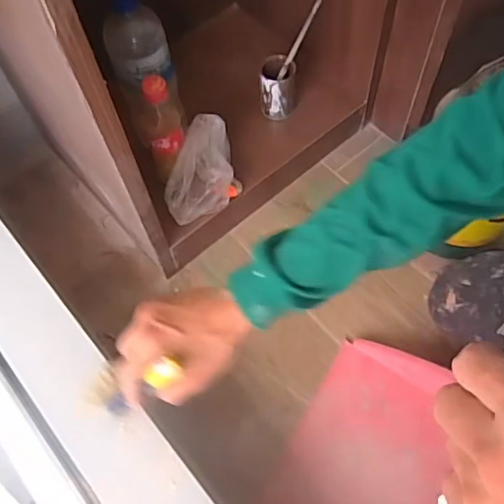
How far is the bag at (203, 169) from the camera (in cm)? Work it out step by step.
Edge pixels: (207, 113), (185, 225)
Actual span ≈ 15.9 cm
Apparent span = √((207 - 185)² + (225 - 113)²) = 114 px
Focal length ≈ 540 px
Distance = focal length × actual span / apparent span = 540 × 15.9 / 114 = 75.3 cm
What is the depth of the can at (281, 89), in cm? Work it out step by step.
Edge pixels: (278, 54), (278, 120)
Actual span ≈ 10.3 cm
Apparent span = 120 - 54 = 66 px
Distance = focal length × actual span / apparent span = 540 × 10.3 / 66 = 84.3 cm
